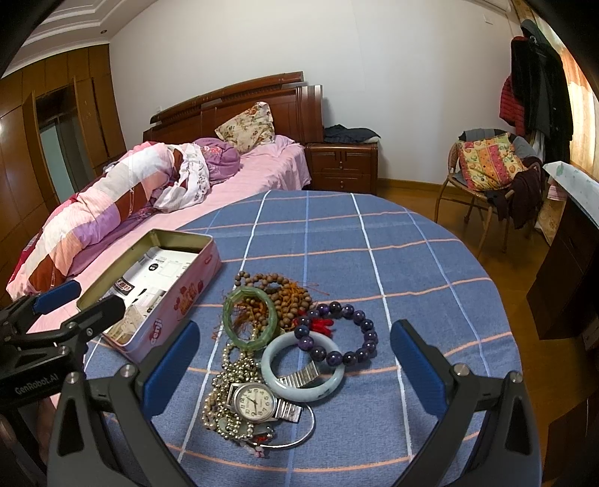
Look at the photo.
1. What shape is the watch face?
The watch face is round.
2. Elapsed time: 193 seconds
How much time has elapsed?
193 seconds have elapsed.
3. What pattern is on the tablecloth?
Checked, with white and orange lines
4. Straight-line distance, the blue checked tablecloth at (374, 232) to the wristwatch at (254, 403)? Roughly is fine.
Just about 286 millimetres.
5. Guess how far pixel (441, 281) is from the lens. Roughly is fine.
Looks like 241 millimetres.
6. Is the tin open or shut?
Open
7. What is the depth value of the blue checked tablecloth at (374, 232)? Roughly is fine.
338 millimetres from the camera.
